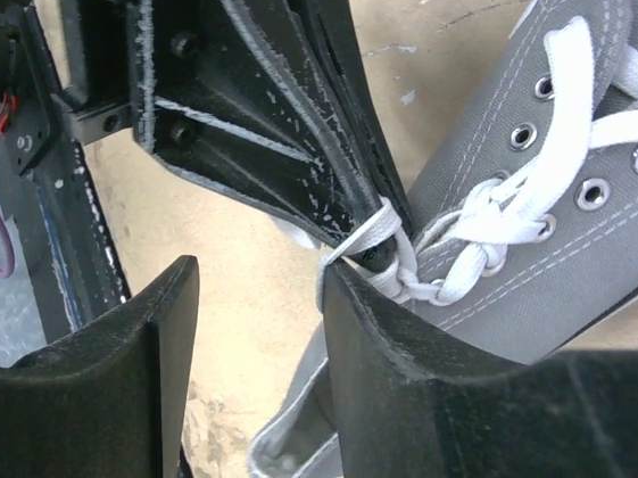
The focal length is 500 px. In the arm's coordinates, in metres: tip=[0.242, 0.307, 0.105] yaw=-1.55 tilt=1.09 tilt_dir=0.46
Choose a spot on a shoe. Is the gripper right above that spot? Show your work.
Shoe: pixel (574, 192)
Going straight down, the gripper lands at: (394, 251)
Offset right in the picture ≈ 0.077 m
Offset up in the picture ≈ 0.020 m
Picture right, in the arm's axes = (cos(yaw), sin(yaw)) = (cos(-1.55), sin(-1.55)) = (0.021, -1.000)
Picture up, in the arm's axes = (-sin(yaw), cos(yaw)) = (1.000, 0.021)
Move = offset right × picture right + offset up × picture up = 0.077 × (0.021, -1.000) + 0.020 × (1.000, 0.021) = (0.022, -0.077) m
New position = tip + move = (0.242, 0.307) + (0.022, -0.077) = (0.264, 0.230) m
Distance to move = √(0.022² + (-0.077)²) = 0.080 m
Lined up (within 0.02 m)? 0.080 ≥ 0.02, so no
